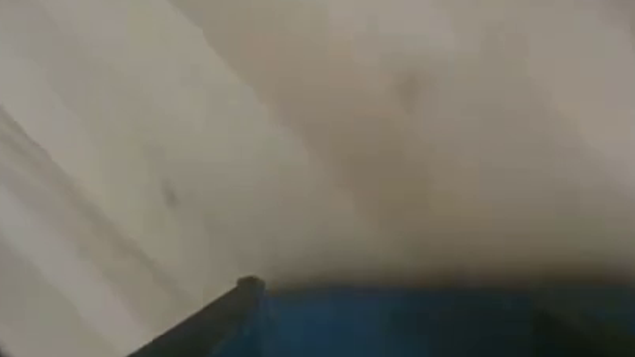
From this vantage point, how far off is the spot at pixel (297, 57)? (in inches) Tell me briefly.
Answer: Maybe 9.3 inches.
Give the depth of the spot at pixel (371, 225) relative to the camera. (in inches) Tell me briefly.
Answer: Depth: 9.3 inches.
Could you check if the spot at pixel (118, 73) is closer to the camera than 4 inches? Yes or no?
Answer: no
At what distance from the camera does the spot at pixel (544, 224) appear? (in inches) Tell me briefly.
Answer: 8.9 inches from the camera.
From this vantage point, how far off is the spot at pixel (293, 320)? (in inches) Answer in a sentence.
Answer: I'd say 8.9 inches.
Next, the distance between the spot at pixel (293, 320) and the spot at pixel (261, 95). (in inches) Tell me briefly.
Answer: About 4.1 inches.
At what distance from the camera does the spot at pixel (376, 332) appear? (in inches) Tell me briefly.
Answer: 8.7 inches or so.
